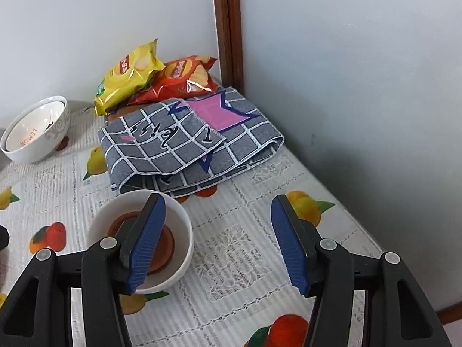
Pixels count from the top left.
Of the white bowl seen at (x=177, y=220) and the grey checked cloth, which is a longer way from the camera?
I'd go with the grey checked cloth.
how long is the grey checked cloth actually, not in the image
Roughly is fine.
I make the grey checked cloth about 0.25 meters.
